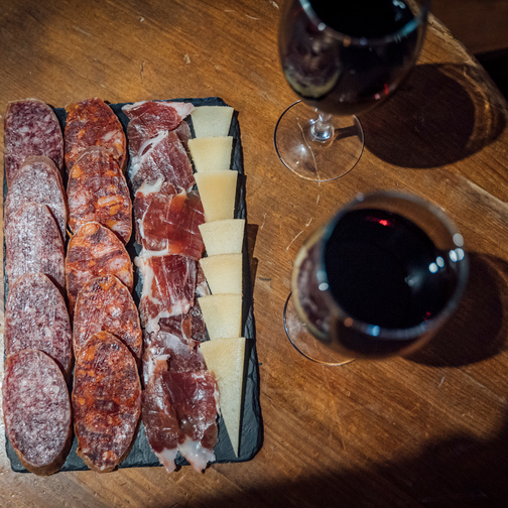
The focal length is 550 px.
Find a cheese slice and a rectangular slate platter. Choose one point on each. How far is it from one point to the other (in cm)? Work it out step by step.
Cheese slice: pixel (228, 380), depth ≈ 44.6 cm
Rectangular slate platter: pixel (249, 333), depth ≈ 46.3 cm
Offset in the image plane ≈ 4.1 cm
Depth offset = 46.3 - 44.6 = 1.7 cm
Straight-line distance = sqrt(offset in the image plane^2 + depth offset^2) = sqrt(4.1^2 + 1.7^2) = 4.4 cm
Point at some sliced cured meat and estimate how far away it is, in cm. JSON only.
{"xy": [105, 401], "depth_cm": 44.5}
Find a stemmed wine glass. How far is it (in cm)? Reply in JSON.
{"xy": [376, 280], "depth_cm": 34.7}
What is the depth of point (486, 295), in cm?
46.1
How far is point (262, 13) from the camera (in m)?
0.512
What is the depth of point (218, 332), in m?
0.456
